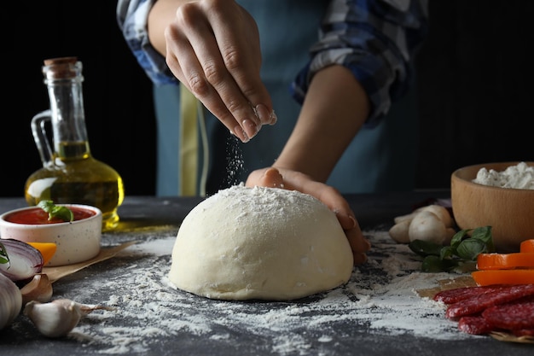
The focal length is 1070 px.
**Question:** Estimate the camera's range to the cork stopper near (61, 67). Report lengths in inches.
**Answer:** about 46.9 in

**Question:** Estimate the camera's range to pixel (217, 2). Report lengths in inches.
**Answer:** about 40.5 in

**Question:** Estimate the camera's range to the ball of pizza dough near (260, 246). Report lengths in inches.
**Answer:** about 39.0 in

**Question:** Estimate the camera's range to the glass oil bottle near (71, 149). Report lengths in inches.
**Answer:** about 47.9 in

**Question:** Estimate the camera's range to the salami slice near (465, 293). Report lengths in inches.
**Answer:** about 38.0 in

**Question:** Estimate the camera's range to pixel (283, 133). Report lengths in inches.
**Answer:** about 61.6 in

